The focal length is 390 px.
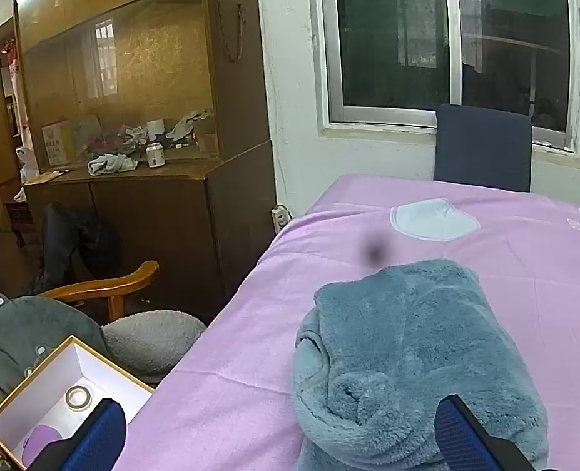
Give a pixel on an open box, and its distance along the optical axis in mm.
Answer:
(67, 405), 555 mm

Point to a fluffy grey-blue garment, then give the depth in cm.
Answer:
[412,374], 23.9 cm

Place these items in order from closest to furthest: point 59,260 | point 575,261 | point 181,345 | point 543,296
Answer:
point 543,296 → point 575,261 → point 181,345 → point 59,260

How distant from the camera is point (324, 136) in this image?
1657 mm

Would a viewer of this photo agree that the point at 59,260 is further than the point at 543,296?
Yes

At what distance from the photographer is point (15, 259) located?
7.970ft

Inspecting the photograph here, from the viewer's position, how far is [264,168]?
1679mm

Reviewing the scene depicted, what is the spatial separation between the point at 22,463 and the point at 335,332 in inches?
22.06

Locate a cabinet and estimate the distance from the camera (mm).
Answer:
(130, 117), 1630 mm

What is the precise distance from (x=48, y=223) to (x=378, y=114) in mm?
1442

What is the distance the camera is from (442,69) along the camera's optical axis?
57.65 inches

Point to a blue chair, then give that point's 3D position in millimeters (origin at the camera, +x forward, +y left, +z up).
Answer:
(483, 146), at (1349, -750, 371)

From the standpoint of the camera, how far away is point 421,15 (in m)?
1.396

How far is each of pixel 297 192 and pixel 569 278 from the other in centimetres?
140.0

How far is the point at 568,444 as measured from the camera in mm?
233

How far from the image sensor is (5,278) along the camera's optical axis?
2.181 meters

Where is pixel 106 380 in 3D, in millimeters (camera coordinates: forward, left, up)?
(573, 317, -240)

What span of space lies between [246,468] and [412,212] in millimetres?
548

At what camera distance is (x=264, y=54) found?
155.9cm

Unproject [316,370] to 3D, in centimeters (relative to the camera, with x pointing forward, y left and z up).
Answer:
(25.8, -1.9, -9.4)

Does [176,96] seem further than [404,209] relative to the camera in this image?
Yes
